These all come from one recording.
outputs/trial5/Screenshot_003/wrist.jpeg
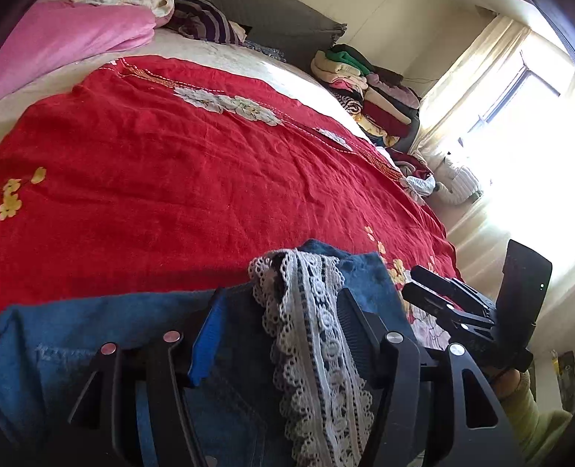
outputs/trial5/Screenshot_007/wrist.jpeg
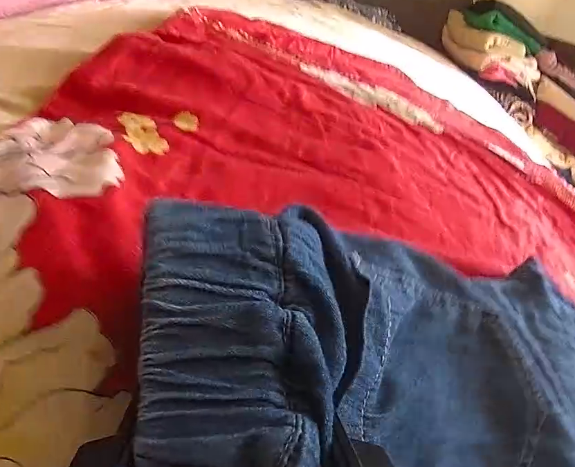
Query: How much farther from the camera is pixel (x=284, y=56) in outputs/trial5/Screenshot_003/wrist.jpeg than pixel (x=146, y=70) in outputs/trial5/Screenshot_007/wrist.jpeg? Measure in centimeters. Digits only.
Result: 118.6
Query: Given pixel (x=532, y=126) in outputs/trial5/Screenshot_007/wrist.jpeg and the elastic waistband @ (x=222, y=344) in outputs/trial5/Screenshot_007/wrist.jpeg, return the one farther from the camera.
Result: pixel (x=532, y=126) in outputs/trial5/Screenshot_007/wrist.jpeg
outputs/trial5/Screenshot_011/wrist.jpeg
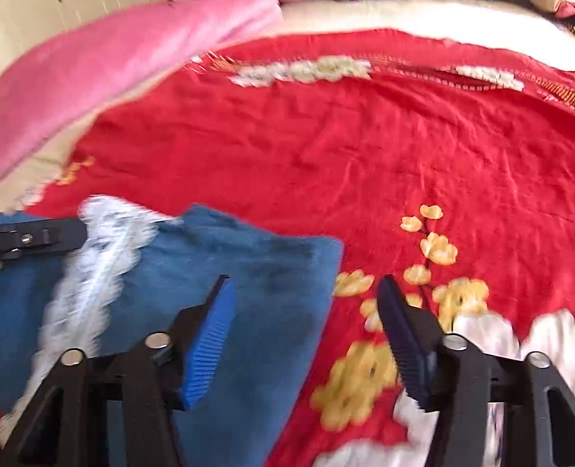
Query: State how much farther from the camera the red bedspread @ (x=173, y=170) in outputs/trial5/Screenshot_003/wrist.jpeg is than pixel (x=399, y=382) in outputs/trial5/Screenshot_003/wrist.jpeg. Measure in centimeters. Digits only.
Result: 12.8
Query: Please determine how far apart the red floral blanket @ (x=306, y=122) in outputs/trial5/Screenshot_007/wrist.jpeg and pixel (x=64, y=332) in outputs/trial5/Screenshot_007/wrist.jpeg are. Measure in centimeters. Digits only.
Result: 25.1
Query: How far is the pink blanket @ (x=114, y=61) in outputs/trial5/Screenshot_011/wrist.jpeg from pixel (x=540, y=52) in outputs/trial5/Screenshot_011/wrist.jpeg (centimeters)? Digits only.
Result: 96.6
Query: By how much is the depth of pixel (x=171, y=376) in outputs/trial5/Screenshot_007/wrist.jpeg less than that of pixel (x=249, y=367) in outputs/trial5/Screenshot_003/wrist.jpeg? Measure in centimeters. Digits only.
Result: 2.2
